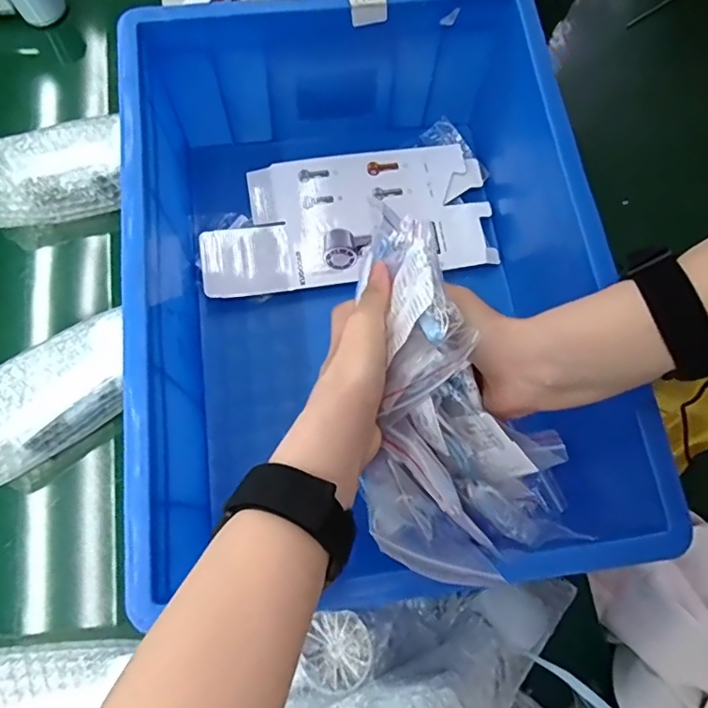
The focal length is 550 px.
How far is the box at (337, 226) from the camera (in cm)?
55.7
